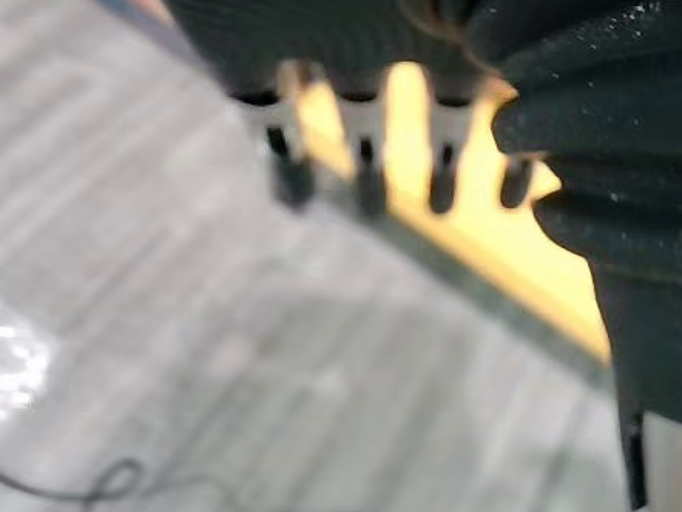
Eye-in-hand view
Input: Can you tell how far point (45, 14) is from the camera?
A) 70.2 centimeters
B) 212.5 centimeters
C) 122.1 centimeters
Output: A) 70.2 centimeters
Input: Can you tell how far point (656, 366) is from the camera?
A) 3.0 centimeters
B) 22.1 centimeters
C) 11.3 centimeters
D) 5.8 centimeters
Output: D) 5.8 centimeters
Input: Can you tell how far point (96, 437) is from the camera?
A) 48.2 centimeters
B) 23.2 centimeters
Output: A) 48.2 centimeters
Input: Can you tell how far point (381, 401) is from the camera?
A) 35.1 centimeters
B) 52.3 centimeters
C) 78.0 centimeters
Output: B) 52.3 centimeters
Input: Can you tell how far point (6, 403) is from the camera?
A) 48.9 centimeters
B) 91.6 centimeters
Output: A) 48.9 centimeters
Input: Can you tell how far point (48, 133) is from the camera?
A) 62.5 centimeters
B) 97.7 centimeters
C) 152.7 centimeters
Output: A) 62.5 centimeters
